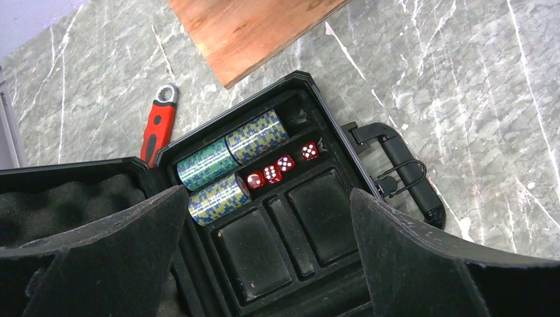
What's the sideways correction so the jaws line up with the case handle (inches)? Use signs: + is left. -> -4.6
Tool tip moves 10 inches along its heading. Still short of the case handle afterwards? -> no
